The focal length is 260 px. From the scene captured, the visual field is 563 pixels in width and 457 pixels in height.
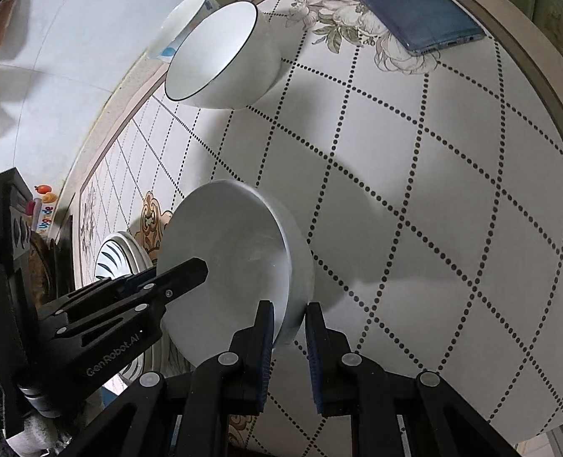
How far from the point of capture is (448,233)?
13.0 cm

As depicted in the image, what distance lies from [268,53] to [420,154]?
0.14 m

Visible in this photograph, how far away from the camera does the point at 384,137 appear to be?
155mm

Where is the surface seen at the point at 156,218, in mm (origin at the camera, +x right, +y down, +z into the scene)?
(-151, -14, 288)

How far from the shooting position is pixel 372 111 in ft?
0.53

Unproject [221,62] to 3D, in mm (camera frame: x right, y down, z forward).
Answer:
(-66, -182, 235)

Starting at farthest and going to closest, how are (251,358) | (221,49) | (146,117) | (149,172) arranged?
(146,117) → (149,172) → (221,49) → (251,358)

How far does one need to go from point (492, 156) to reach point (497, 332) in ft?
0.35

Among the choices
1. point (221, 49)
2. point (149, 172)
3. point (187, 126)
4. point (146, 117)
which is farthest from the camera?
point (146, 117)

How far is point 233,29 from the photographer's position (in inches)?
8.04

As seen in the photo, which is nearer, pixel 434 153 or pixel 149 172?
pixel 434 153

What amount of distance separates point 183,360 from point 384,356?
0.659 ft

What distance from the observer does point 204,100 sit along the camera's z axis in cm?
18.4

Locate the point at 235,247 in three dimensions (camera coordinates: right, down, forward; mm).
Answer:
(-32, 14, 180)

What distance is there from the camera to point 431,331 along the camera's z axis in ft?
0.42

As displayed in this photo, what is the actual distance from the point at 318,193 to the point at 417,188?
0.223 ft

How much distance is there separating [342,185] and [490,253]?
0.11 m

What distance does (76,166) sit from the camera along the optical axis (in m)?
0.50

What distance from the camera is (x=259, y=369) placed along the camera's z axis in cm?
7.2

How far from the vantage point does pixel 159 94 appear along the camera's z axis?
1.088ft

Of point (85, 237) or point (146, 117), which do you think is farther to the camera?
point (85, 237)

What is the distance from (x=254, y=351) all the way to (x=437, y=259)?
11.7cm

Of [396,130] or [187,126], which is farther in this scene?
[187,126]
